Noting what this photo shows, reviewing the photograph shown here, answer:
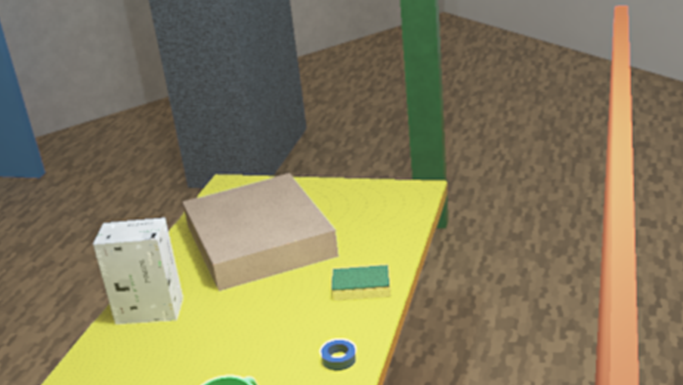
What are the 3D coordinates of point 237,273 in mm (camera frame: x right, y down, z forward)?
(-181, 140, 1452)

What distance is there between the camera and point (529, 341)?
8.108 ft

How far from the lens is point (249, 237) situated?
149.5 cm

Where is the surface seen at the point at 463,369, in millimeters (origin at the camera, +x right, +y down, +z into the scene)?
(335, 491, 2387)

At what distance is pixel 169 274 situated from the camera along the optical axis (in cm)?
136.9

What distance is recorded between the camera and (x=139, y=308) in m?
1.38

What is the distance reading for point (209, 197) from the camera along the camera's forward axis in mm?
1648

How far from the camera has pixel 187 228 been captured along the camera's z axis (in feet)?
5.46

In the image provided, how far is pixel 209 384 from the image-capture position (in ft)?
3.51

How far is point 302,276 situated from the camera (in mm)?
1474

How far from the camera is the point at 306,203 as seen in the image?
158.6 cm
